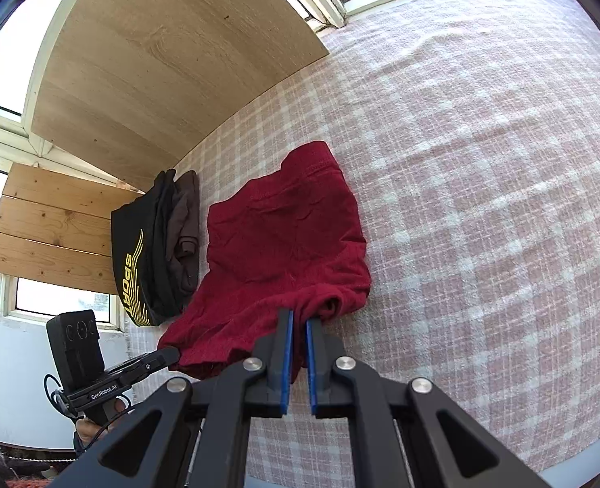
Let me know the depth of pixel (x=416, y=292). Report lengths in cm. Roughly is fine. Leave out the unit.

18

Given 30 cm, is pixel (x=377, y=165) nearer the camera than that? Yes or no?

Yes.

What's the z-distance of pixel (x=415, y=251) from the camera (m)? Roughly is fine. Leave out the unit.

0.19

